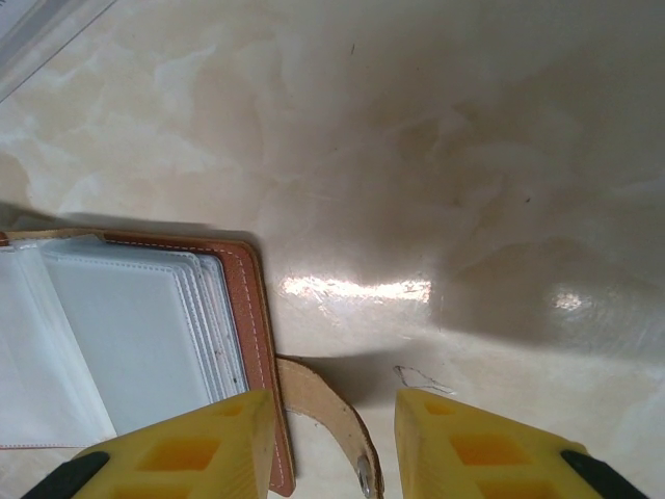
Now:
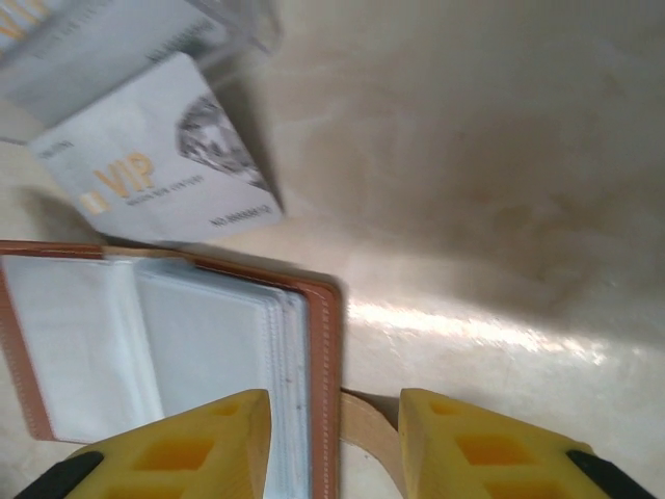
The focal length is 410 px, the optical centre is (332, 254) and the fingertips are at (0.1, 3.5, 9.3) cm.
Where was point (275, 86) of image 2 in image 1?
[145, 20]
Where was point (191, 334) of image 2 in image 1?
[111, 315]
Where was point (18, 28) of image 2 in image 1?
out of view
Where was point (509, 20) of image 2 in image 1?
out of view
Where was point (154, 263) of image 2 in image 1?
[62, 243]
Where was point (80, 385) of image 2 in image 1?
[11, 388]
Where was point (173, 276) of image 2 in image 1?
[81, 253]
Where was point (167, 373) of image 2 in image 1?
[97, 362]
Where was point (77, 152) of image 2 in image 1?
out of view
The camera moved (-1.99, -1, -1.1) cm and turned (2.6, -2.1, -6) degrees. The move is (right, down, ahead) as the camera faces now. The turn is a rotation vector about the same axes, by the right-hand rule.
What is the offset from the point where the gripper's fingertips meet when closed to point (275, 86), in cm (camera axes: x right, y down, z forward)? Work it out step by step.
Same point in image 1: (145, 20)
Lens distortion: small
Without the rotation = (145, 20) rotated by (-2.6, 2.1, 6) degrees = (191, 31)
Disparity in x = 191 - 275 = -84 px
Pixels from centre = 191 - 332 = -141 px
Depth = (focal length · move right - pixels from centre · move ahead) / disparity = (410 · (-1.99) - (-141) · (-1.1)) / (-84) = (-815.9 - 155.1) / (-84) = -971 / (-84) = 11.6 cm
Right of the camera = (x - centre x) · depth / focal length = (275 - 332) · 11.6 / 410 = -1.6 cm
Down from the camera = (y - centre y) · depth / focal length = (86 - 254) · 11.6 / 410 = -4.8 cm
Offset = (right, down, depth) - fingertips = (-1.6, -4.8, 11.6) - (0.1, 3.5, 9.3) = (-1.7, -8.3, 2.3) cm
Would closing now pinch that exact spot? no
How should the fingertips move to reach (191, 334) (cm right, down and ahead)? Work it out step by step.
Same point in image 1: (111, 315)
Lens distortion: small
Without the rotation = (111, 315) rotated by (-2.6, 2.1, 6) degrees = (123, 310)
Disparity in x = 123 - 191 = -68 px
Pixels from centre = 123 - 332 = -209 px
Depth = (focal length · move right - pixels from centre · move ahead) / disparity = (410 · (-1.99) - (-209) · (-1.1)) / (-68) = (-815.9 - 229.9) / (-68) = -1045.8 / (-68) = 15.4 cm
Right of the camera = (x - centre x) · depth / focal length = (191 - 332) · 15.4 / 410 = -5.3 cm
Down from the camera = (y - centre y) · depth / focal length = (334 - 254) · 15.4 / 410 = 3.0 cm
Offset = (right, down, depth) - fingertips = (-5.3, 3.0, 15.4) - (0.1, 3.5, 9.3) = (-5.4, -0.5, 6.1) cm
Would closing now pinch that exact spot? no
